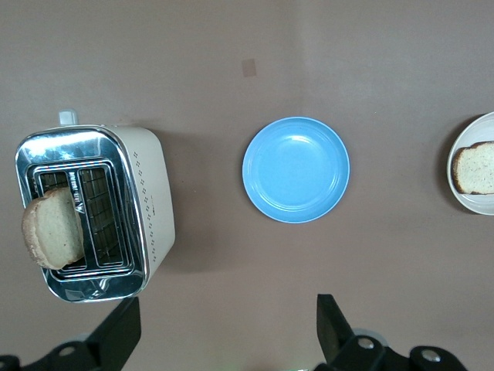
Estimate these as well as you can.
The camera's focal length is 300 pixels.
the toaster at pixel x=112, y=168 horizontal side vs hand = left
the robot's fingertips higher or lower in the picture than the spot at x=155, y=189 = lower
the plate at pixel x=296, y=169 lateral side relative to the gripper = right
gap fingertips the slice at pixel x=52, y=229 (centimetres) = 32.8
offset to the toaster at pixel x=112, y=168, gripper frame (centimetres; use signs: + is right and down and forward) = [-17.0, -6.9, 23.3]
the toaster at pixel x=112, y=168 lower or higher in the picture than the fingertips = higher
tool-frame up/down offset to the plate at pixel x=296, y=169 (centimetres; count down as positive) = -6.3
